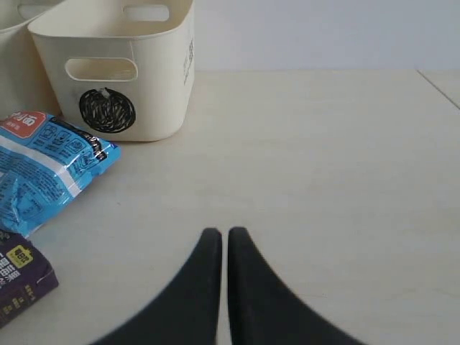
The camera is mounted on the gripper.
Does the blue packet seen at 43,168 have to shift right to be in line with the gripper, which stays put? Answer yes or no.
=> yes
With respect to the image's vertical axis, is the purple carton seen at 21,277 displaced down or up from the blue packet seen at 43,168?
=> down
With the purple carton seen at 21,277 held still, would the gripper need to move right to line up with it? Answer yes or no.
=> no
